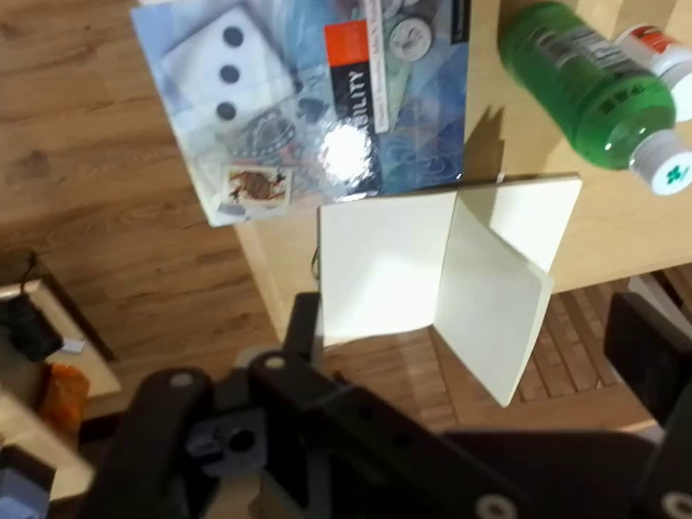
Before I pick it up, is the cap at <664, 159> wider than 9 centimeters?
Nope.
